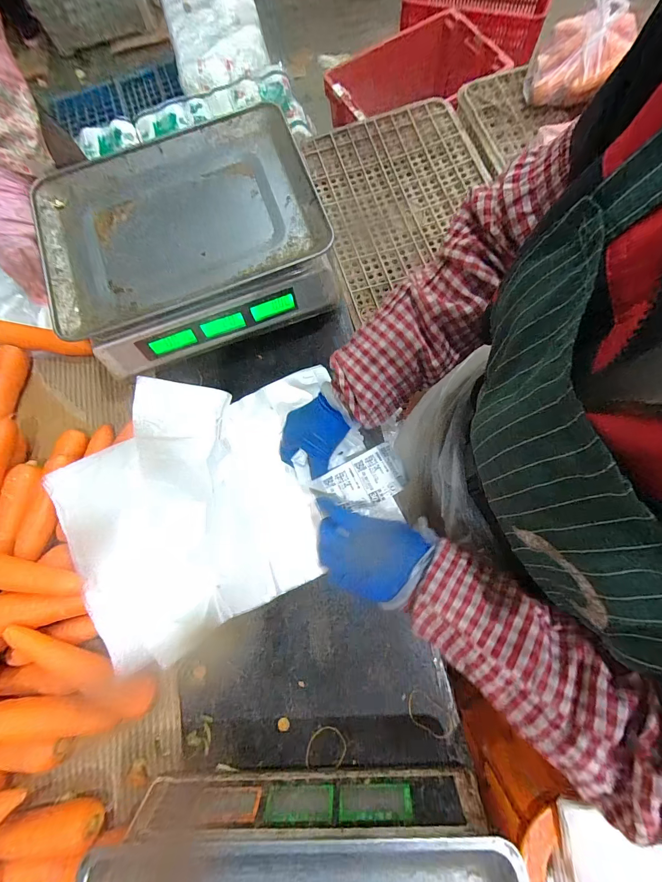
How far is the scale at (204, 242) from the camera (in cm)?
44.0
